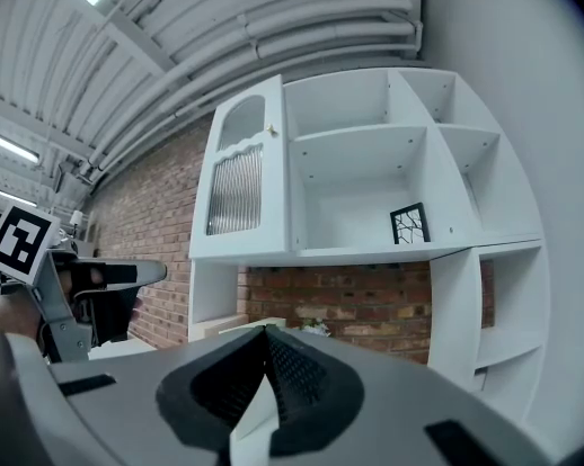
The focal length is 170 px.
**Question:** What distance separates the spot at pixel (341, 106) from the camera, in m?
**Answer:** 0.617 m

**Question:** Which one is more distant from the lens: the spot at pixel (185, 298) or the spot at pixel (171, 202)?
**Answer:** the spot at pixel (171, 202)

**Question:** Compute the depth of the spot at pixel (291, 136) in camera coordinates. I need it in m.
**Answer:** 0.496 m

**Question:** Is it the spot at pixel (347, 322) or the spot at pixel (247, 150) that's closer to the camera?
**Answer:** the spot at pixel (247, 150)

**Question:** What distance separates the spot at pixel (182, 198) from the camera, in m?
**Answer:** 0.944 m

